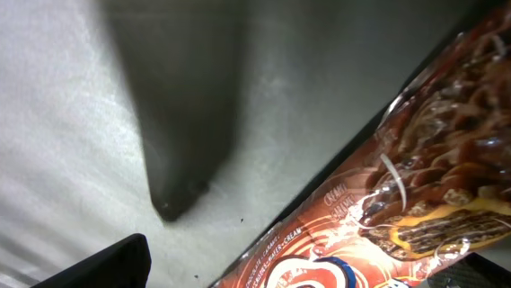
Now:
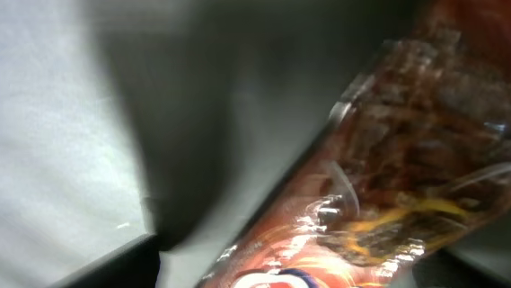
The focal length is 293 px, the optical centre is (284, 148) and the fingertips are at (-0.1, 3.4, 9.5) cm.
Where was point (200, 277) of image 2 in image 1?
[236, 257]
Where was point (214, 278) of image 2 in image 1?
[250, 260]
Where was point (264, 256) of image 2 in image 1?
[303, 242]
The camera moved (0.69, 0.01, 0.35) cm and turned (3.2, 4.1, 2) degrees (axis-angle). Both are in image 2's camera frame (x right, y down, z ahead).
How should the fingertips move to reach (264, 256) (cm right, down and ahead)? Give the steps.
In image 1: (303, 242)
Lens distortion: small
Corrected for the turn = (303, 242) rotated by (-3.2, -4.1, -2) degrees = (286, 260)
Disparity in x = 286 - 264 = 22 px
Pixels from centre = 286 - 284 = 2 px
Depth = (focal length * move right - pixels from centre * move ahead) / disparity = (293 * 0.69 - 2 * 0.35) / 22 = (202.17 - 0.7) / 22 = 201.47 / 22 = 9.2 cm
Right of the camera = (x - centre x) * depth / focal length = (264 - 284) * 9.2 / 293 = -0.6 cm
Down from the camera = (y - centre y) * depth / focal length = (256 - 148) * 9.2 / 293 = 3.4 cm
Offset = (right, down, depth) - fingertips = (-0.6, 3.4, 9.2) - (-0.1, 3.4, 9.5) = (-0.5, 0.0, -0.3) cm
Between the fingers? yes
